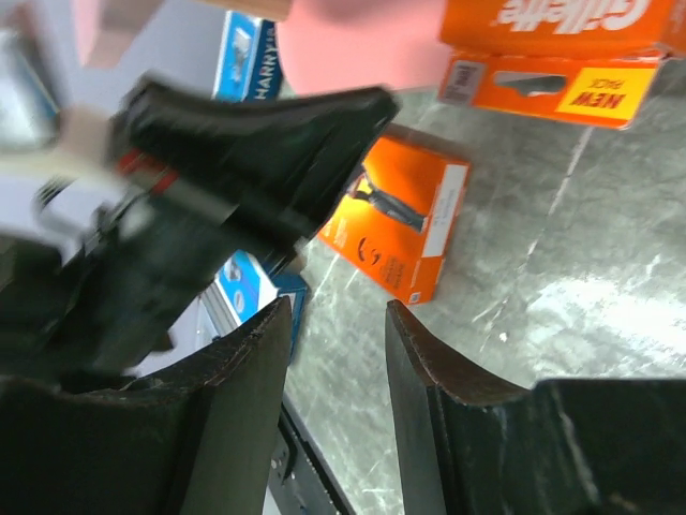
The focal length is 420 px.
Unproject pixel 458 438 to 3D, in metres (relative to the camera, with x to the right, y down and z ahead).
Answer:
(0.012, 0.021, 0.048)

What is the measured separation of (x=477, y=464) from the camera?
1.99 inches

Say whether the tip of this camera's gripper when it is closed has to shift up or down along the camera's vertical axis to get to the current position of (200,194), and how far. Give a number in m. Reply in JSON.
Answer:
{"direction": "up", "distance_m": 0.044}

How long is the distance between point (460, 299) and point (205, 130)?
183mm

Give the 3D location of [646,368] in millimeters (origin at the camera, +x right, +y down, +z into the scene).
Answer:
(133, 51, 187)

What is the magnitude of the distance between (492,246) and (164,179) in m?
0.18

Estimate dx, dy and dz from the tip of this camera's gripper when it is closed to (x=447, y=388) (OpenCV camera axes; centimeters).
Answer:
(2.2, 0.4, -7.8)

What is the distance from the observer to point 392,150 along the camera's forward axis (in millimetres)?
284

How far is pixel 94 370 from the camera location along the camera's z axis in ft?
0.71

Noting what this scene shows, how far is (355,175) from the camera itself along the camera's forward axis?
8.83 inches

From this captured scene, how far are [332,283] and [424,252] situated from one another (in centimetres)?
15.2

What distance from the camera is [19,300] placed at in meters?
0.17

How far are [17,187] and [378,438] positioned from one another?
55.3 centimetres

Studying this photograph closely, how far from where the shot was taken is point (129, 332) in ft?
0.69

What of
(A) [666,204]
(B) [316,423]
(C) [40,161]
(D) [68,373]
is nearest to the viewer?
(C) [40,161]

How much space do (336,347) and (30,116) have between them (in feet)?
1.02

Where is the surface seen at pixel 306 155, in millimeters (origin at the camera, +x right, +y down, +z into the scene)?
(-22, -50, 210)

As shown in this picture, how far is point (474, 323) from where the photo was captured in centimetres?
26.5

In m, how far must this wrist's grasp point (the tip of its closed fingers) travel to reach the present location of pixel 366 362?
0.23

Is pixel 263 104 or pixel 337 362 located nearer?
pixel 263 104

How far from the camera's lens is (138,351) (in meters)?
0.22

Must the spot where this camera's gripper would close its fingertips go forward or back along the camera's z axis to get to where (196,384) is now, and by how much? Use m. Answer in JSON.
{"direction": "back", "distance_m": 0.075}

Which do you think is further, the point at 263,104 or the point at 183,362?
the point at 263,104

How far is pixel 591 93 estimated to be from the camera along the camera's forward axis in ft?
0.51

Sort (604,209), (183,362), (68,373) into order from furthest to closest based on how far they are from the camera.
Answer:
(68,373)
(604,209)
(183,362)

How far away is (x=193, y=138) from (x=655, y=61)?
0.17 meters

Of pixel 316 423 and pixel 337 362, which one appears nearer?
pixel 337 362
